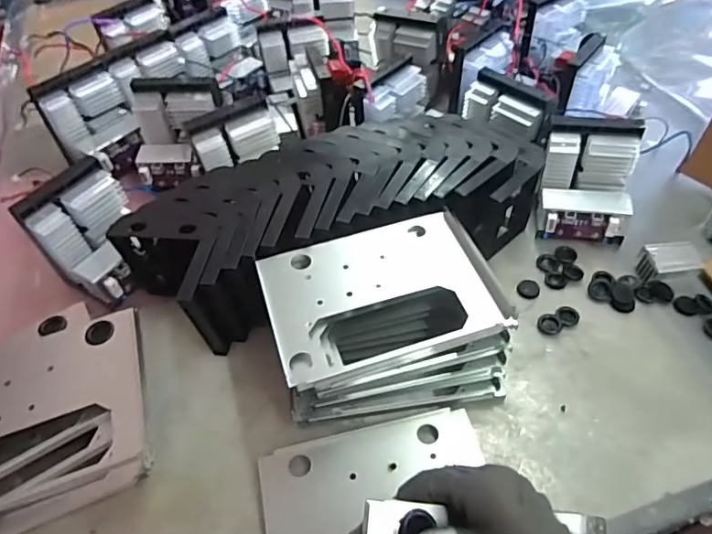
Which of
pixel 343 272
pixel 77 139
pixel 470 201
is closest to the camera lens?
pixel 343 272

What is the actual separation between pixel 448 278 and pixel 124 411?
302 mm

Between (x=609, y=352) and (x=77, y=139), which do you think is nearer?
(x=609, y=352)

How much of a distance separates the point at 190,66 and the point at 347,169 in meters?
0.377

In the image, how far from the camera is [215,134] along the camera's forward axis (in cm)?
64.5

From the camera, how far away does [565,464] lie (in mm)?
461

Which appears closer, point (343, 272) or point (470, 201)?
point (343, 272)

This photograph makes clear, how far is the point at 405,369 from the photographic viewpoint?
47.3 centimetres

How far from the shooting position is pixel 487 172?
568 millimetres

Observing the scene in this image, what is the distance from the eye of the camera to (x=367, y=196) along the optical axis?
21.78 inches

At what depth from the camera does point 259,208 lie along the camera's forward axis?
0.548 meters

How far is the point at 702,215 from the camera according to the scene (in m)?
0.645

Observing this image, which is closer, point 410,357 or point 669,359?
point 410,357

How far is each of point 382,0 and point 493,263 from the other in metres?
0.753

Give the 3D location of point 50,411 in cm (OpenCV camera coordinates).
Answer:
(-25.3, 12.2, 44.3)

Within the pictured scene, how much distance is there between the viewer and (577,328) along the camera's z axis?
0.559 m

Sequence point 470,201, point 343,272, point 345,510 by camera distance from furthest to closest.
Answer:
1. point 470,201
2. point 343,272
3. point 345,510

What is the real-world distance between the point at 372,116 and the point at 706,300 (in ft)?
1.472

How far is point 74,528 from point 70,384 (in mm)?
122

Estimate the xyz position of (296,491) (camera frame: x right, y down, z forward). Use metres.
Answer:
(-0.051, 0.197, 0.446)

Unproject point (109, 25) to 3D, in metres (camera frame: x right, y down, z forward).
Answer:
(-0.370, -0.363, 0.839)

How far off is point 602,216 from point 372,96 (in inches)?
12.25

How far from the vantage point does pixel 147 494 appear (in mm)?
462
